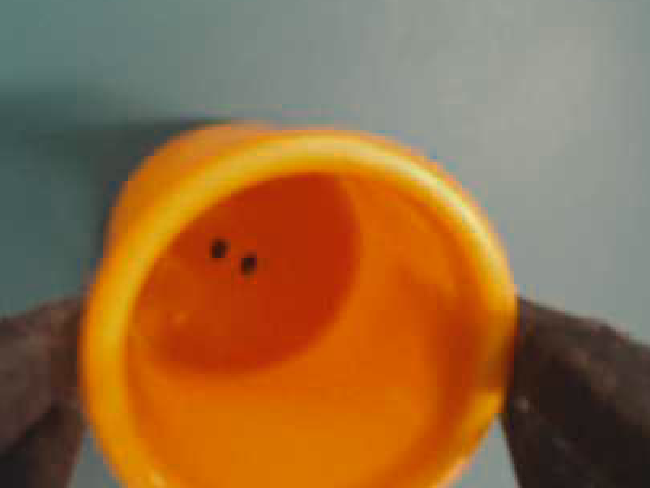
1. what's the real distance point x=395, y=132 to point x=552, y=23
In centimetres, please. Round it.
4 centimetres
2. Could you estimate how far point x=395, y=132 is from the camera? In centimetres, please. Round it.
21 centimetres
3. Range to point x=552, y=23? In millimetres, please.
212 millimetres
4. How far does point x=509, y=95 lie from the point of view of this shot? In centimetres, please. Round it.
21 centimetres
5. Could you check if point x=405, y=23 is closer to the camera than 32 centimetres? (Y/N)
Y
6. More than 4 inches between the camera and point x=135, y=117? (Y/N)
Y
